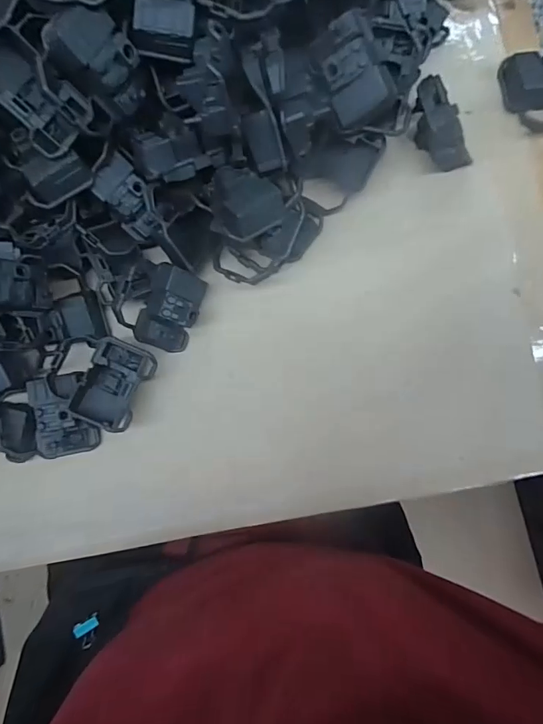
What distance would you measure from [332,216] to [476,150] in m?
0.14

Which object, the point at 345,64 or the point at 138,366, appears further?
the point at 138,366

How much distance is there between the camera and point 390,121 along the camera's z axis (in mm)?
337

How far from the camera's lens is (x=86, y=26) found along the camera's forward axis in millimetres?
275

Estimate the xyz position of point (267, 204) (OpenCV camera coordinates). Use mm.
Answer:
(-3, -111, 309)

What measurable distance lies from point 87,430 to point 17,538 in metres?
0.12

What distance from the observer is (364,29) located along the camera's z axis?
306mm

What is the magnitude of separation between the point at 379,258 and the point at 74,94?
0.27 metres

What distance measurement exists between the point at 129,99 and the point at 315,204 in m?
0.17

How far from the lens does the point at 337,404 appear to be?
40.7 cm

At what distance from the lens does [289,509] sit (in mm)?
392

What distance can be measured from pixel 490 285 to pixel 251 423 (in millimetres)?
244

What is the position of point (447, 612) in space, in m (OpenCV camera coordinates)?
(0.091, 0.130, 0.226)

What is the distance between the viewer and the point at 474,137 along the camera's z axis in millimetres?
391

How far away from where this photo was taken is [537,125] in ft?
1.23

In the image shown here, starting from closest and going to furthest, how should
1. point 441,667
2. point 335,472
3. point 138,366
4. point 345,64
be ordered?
1. point 441,667
2. point 345,64
3. point 138,366
4. point 335,472

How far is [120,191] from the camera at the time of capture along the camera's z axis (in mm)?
340

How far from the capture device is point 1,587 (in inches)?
41.48

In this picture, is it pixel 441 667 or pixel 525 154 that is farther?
pixel 525 154

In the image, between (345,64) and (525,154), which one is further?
(525,154)

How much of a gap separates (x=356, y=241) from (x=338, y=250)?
17mm

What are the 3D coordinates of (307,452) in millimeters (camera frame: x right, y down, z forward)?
(33, 83, 403)

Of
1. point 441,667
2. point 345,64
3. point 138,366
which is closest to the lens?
point 441,667
